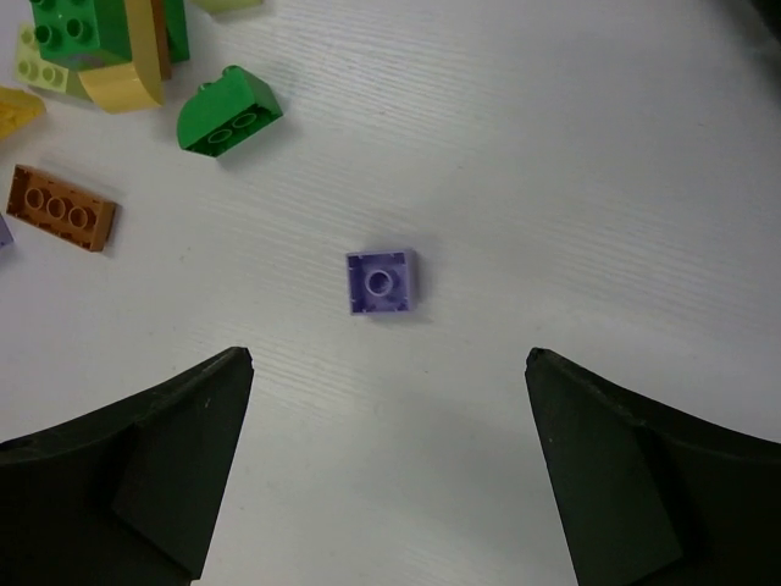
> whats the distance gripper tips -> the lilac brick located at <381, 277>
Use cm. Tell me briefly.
My estimate: 9.6 centimeters.
